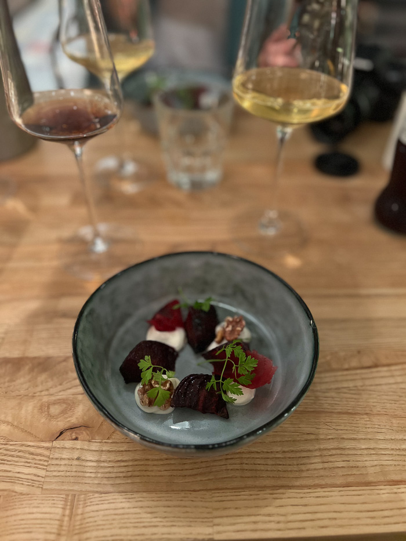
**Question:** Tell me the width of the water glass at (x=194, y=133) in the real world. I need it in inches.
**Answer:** 2.7 inches.

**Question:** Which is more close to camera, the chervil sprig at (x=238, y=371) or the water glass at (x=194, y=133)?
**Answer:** The chervil sprig.

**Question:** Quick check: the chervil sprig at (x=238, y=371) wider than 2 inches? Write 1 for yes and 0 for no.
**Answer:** 0

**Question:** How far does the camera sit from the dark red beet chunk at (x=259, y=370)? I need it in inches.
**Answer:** 17.4 inches.

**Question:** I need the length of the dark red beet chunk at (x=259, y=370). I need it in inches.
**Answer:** 1.9 inches.

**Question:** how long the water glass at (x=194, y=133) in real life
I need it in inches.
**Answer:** 4.2 inches.

